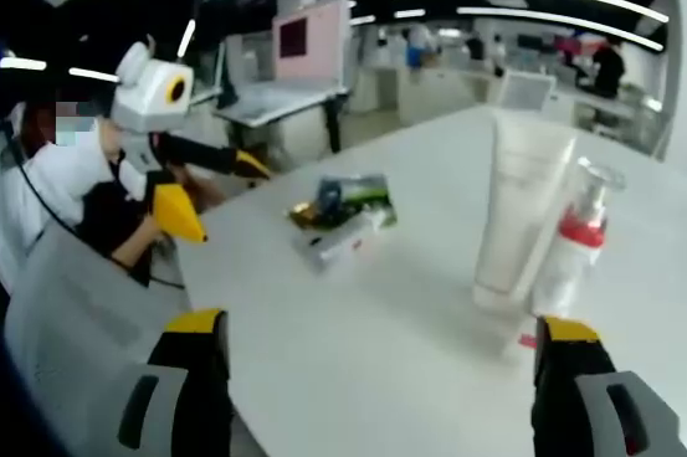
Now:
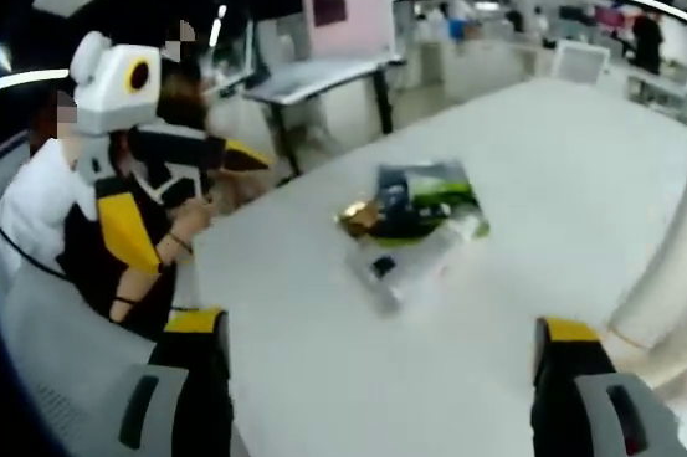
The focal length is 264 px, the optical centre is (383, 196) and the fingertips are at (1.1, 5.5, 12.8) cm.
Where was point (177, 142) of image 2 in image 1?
[198, 147]
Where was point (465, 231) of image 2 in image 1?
[375, 220]
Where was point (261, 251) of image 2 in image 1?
[231, 236]
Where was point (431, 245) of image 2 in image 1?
[348, 228]
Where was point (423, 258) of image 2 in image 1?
[342, 234]
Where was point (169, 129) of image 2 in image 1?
[190, 136]
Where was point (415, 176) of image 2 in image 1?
[347, 186]
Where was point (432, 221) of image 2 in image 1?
[354, 214]
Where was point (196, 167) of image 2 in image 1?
[212, 169]
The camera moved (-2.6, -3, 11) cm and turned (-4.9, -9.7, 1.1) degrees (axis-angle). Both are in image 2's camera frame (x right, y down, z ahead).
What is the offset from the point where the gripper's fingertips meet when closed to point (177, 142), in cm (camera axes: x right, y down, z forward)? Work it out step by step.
In image 1: (198, 147)
Lens distortion: too large to triangulate
Estimated depth ≈ 17.2 cm
Right of the camera ≈ -17.8 cm
Down from the camera ≈ -4.7 cm
Offset = (right, down, depth) - fingertips = (-17.8, -4.7, 17.2) - (1.1, 5.5, 12.8) = (-18.9, -10.2, 4.4) cm
Is that point where the fingertips would close? no
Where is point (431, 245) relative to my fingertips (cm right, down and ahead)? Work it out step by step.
In image 1: (348, 228)
Lens distortion: small
Without the rotation = (348, 228) rotated by (4.9, 9.7, -1.1) degrees = (393, 205)
Disparity in y = 205 - 245 = -40 px
Pixels from centre = 205 - 196 = 9 px
Depth = (focal length × move down - pixels from centre × move ahead) / disparity = (264 × (-3) - 9 × 11) / (-40) = (-792 - 99) / (-40) = -891 / (-40) = 22.3 cm
Right of the camera = (x - centre x) × depth / focal length = (431 - 383) × 22.3 / 264 = 4.1 cm
Down from the camera = (y - centre y) × depth / focal length = (245 - 196) × 22.3 / 264 = 4.1 cm
Offset = (right, down, depth) - fingertips = (4.1, 4.1, 22.3) - (1.1, 5.5, 12.8) = (3.0, -1.4, 9.5) cm
Is that point where the fingertips would close? no
